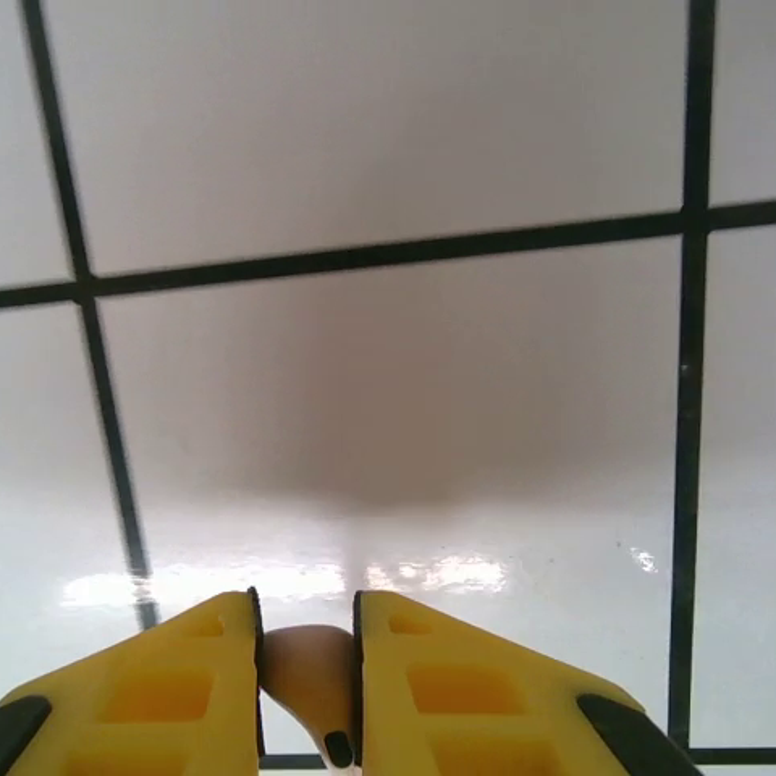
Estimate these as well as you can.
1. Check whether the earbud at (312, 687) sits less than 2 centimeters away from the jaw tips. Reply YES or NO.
YES
